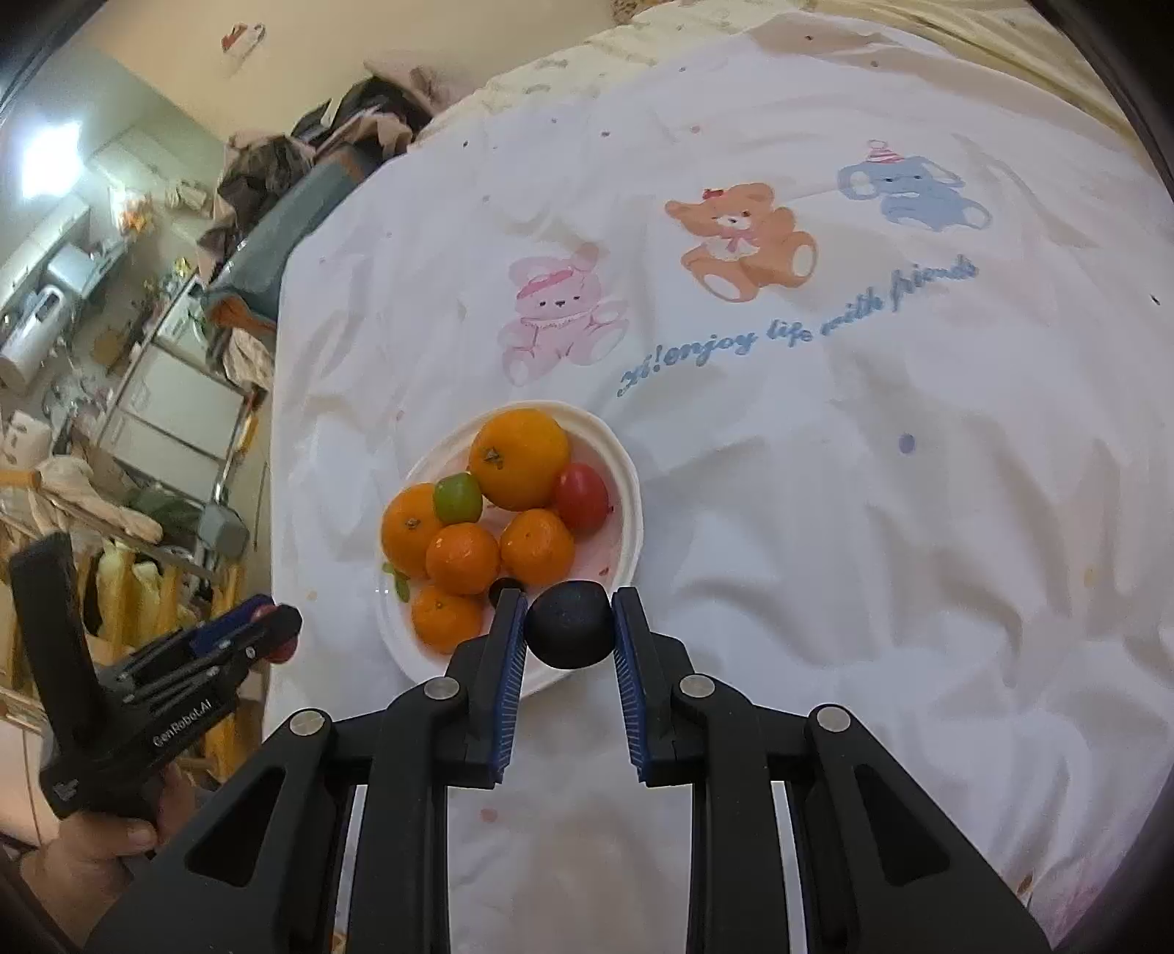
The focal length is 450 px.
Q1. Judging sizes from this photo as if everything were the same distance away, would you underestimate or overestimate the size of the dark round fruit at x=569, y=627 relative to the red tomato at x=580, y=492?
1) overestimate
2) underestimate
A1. 1

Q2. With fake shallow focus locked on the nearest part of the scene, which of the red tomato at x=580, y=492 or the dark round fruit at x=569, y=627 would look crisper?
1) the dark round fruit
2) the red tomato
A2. 1

